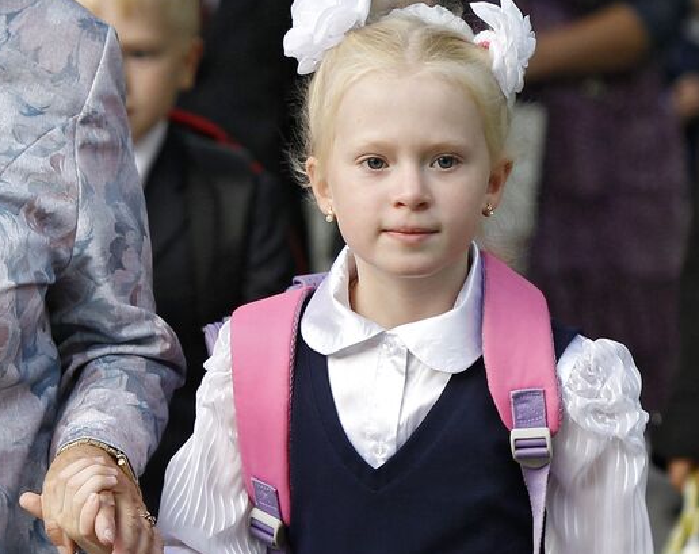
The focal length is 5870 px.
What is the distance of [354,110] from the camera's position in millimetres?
6839

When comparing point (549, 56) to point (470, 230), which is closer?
point (470, 230)

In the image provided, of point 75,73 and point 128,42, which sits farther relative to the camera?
point 128,42

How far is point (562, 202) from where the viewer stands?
1420cm

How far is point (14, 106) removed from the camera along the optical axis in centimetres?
690

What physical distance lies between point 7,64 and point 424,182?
1.77ft

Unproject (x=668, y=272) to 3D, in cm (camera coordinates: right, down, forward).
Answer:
(78, -1, 1438)

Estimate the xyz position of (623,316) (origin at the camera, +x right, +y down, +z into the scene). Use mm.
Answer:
(672, 96, 14387)

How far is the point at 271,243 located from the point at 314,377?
86.3 inches

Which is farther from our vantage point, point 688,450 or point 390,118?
point 688,450

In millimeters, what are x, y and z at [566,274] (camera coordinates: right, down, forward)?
(529, -7, 14298)

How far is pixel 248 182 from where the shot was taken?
9242 mm

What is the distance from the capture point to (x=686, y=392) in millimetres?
9992

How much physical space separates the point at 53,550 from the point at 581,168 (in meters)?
7.25

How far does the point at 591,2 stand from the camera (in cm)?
1384

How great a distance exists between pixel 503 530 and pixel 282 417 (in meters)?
0.31

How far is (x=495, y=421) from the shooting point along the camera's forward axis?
682 centimetres

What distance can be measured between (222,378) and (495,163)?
16.6 inches

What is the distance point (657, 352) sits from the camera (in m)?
14.5

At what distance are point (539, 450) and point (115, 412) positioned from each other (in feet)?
1.64

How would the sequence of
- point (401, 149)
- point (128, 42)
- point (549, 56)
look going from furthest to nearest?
point (549, 56), point (128, 42), point (401, 149)

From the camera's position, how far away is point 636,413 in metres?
6.75

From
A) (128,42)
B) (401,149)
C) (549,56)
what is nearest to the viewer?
(401,149)
